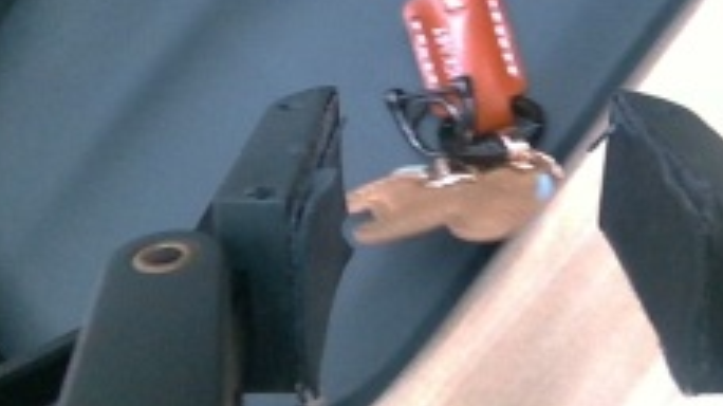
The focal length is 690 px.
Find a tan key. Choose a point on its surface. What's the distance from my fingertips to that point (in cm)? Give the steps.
Where the fingertips would meet: at (461, 125), depth ≈ 10.8 cm
Tan key: at (442, 207), depth ≈ 15.5 cm
Ahead = object depth - fingertip depth = 15.5 - 10.8 = 4.7 cm
Right of the fingertips ≈ -0.2 cm
Down from the fingertips ≈ 1.6 cm
Total distance = √(ahead² + right² + down²) = √(4.7² + (-0.2)² + 1.6²) = 5.0 cm
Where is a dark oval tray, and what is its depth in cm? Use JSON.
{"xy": [77, 61], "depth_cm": 19.4}
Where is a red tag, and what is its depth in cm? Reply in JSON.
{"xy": [467, 49], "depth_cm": 17.5}
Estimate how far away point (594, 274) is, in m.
0.184
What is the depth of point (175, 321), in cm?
6.5
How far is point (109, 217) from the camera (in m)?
0.193
